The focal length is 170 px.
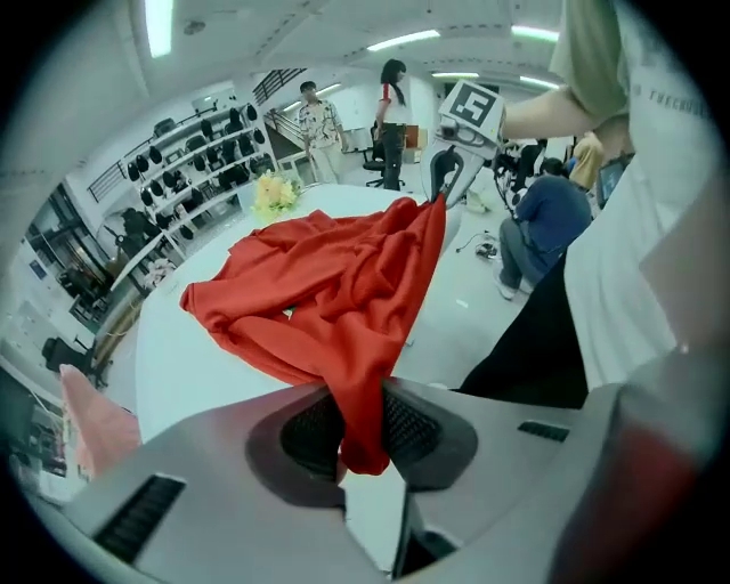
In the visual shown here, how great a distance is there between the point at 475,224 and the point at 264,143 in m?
3.24

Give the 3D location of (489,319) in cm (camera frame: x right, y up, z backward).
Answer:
(86.7, -18.8, -100.3)

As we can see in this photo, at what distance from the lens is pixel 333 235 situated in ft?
0.91

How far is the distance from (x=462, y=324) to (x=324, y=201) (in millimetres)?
1062

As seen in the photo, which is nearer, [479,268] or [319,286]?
[319,286]

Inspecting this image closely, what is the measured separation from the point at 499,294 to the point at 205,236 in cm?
367.3

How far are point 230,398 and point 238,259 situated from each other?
0.26 m

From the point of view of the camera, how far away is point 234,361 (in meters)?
0.19

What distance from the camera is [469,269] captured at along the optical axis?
4.245ft

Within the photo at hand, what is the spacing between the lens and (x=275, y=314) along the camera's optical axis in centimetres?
20.2

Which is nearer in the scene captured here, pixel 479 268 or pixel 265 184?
pixel 265 184

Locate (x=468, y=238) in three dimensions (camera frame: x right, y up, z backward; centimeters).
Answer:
(107.2, 53.9, -153.5)

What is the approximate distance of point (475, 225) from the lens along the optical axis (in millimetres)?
1674

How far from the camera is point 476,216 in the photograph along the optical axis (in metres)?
1.80

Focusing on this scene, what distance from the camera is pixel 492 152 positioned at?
169mm

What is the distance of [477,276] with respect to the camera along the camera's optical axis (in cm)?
123.8

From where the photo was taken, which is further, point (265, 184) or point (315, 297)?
point (265, 184)

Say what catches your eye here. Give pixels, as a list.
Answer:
- red cloth [362,394]
